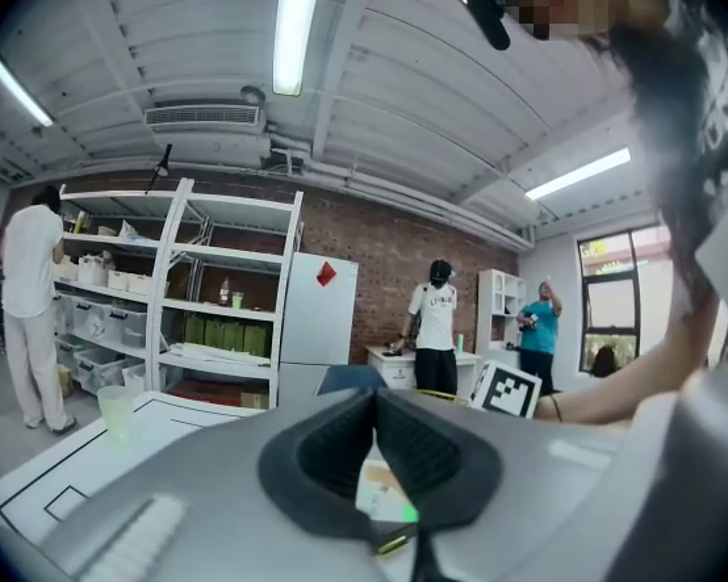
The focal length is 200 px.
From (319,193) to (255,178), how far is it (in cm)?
79.3

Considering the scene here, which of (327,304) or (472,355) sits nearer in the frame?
(327,304)

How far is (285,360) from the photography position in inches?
54.26

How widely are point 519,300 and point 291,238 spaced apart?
11.345ft

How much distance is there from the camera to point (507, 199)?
2.32 meters

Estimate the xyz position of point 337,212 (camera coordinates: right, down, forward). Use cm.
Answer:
(-31.9, -93.0, 223.2)

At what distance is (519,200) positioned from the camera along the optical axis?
228.0 centimetres

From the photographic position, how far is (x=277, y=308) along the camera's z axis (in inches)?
52.96

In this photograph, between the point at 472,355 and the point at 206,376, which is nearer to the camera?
the point at 206,376

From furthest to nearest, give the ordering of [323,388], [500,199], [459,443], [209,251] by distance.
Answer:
[500,199], [209,251], [323,388], [459,443]

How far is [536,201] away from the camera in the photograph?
217.6 cm

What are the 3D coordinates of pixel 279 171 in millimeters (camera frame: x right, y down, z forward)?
(-949, -1336, 1926)

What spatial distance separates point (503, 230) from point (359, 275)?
2.28 metres

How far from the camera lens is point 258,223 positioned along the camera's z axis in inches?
70.99

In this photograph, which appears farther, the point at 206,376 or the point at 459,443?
the point at 206,376

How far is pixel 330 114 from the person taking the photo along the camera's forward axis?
1371 mm

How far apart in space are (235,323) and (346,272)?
102.3 cm

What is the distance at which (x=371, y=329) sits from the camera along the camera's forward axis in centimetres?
224.0

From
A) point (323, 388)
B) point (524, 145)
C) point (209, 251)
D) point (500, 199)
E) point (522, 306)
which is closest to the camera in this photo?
point (323, 388)

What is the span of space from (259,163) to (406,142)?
5.231 ft

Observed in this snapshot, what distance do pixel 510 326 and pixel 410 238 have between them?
7.381 feet

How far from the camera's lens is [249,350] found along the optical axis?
1469 millimetres

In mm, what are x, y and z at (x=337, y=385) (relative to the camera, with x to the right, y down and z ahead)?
(-134, 469, 922)
